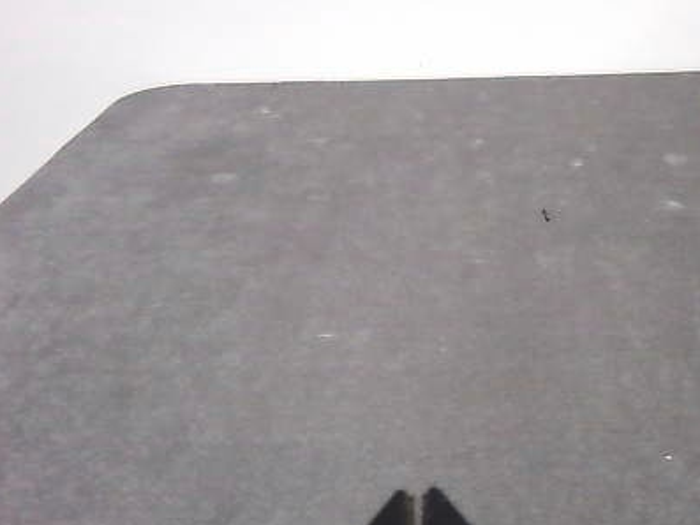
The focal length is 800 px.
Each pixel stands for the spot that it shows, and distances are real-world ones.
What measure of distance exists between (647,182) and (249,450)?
322 millimetres

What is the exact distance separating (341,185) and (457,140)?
0.110 meters

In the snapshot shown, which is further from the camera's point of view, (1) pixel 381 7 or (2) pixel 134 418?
(1) pixel 381 7

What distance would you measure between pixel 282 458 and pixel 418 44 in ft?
1.609

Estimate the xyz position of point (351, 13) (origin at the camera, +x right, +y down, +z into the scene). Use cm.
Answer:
(0.3, -21.1, 70.1)

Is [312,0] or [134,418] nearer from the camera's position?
[134,418]

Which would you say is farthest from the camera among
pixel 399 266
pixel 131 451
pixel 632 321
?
pixel 399 266

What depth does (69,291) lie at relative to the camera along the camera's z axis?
1.425 feet

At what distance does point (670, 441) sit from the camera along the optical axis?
0.294 metres

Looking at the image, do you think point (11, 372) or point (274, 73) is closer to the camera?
point (11, 372)

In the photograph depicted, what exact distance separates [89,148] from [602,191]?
14.80 inches

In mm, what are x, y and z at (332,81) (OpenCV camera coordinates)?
(-15, -161, 734)

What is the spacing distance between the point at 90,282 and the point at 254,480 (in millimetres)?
190

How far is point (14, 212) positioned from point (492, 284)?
1.026 feet

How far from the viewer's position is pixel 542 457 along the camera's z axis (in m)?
0.292

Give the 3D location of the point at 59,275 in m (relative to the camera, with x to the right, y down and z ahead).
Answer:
(-0.157, 0.008, 0.451)

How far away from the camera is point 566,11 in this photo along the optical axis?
2.244ft

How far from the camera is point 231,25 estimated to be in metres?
0.717

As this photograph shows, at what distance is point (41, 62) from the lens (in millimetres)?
747

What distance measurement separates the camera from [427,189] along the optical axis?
51.7cm

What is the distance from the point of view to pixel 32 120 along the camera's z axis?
0.772 meters

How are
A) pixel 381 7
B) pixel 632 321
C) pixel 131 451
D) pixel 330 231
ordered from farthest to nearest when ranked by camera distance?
1. pixel 381 7
2. pixel 330 231
3. pixel 632 321
4. pixel 131 451

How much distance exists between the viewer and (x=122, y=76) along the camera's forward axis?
746 millimetres
